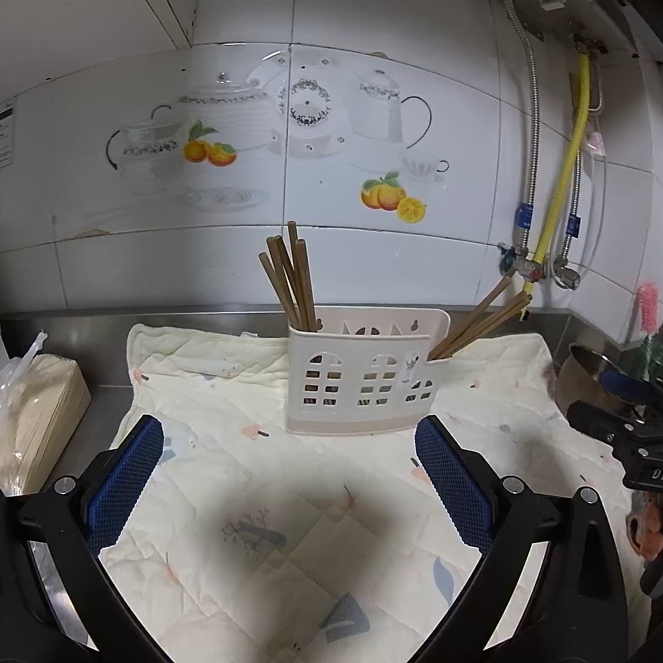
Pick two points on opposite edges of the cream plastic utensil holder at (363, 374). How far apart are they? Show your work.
Physical span ~ 15.3 cm
Edges: (367, 433), (368, 307)
Span in the image = sqrt((368 - 367)**2 + (433 - 307)**2) = 126 px
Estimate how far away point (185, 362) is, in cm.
39.9
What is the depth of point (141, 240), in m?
0.369
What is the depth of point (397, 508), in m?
0.271
